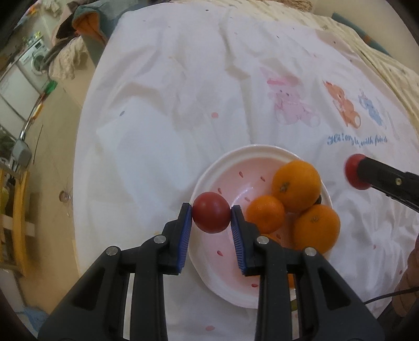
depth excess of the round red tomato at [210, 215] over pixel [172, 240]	0.032 metres
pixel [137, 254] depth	0.068 metres
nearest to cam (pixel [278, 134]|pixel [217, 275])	Pixel [217, 275]
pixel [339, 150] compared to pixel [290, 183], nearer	Pixel [290, 183]
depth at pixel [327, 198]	0.180 metres
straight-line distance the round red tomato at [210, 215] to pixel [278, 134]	0.177 metres
